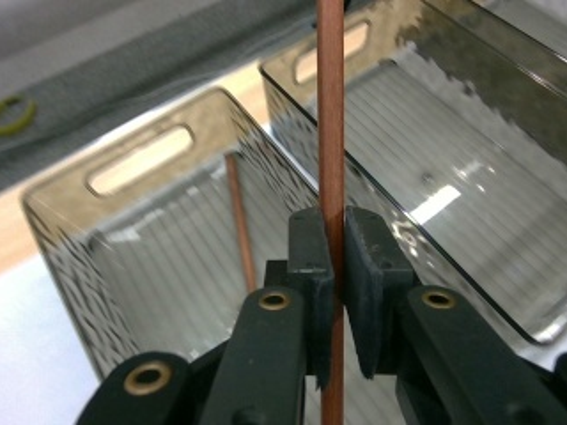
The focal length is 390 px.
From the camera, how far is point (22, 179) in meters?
1.22

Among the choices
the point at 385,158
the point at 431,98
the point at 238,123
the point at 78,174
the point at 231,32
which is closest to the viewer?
the point at 78,174

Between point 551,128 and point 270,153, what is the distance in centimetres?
21.2

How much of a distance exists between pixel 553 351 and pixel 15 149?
4.906 ft

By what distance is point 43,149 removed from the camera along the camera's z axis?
1.27 metres

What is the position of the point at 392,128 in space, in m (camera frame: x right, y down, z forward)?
(0.100, -0.077, 0.348)

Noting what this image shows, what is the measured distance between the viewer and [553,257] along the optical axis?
0.922 feet

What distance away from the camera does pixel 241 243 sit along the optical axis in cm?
30.0

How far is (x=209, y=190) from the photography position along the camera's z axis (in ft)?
1.09

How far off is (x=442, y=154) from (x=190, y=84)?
1.20 meters

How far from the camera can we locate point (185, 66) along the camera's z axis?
140.1 cm

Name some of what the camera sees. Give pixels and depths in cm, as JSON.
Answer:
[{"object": "thin brown chopstick", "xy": [330, 107], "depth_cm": 9.3}]

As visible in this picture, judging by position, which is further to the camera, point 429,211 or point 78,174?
point 429,211

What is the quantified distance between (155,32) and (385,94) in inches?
55.08

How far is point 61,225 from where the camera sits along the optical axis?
0.28 meters

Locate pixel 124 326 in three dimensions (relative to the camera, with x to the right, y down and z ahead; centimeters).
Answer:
(-11.3, 8.2, 28.0)

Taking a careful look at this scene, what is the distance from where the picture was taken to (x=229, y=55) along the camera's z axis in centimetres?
141.4

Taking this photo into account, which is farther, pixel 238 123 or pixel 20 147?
pixel 20 147
